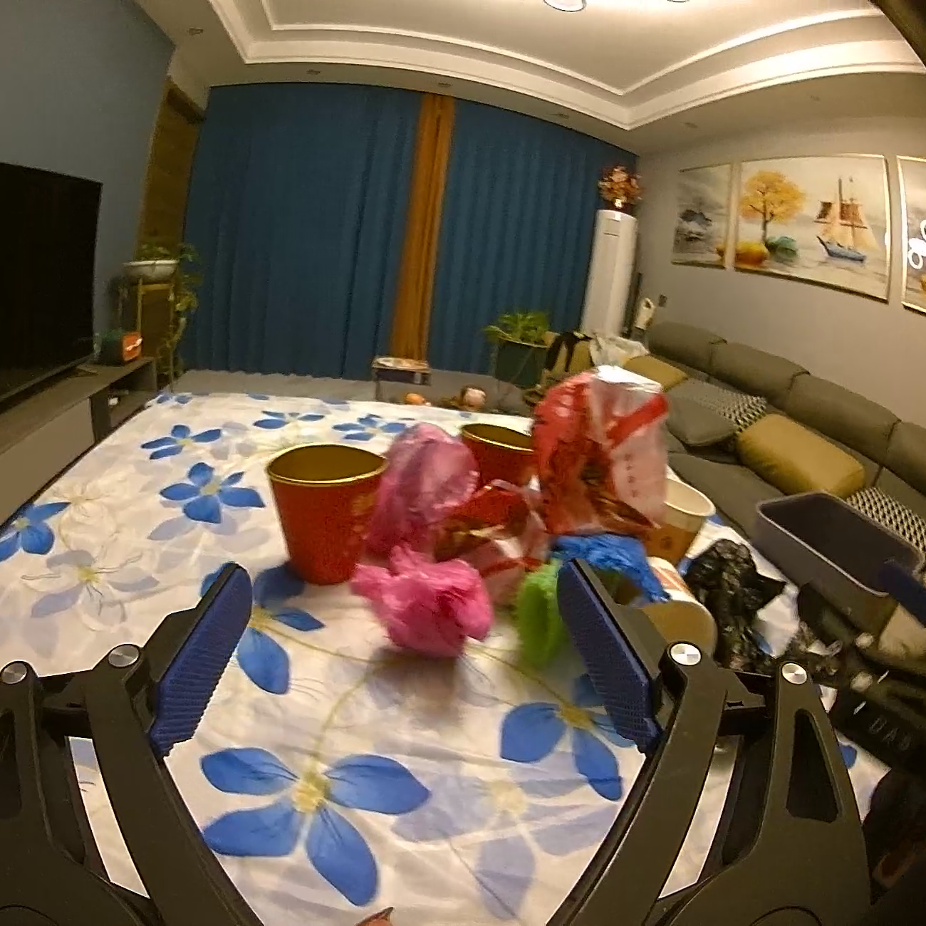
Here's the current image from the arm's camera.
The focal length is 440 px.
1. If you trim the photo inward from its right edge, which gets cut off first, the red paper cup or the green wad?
the green wad
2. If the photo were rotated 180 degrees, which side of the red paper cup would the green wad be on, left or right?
left
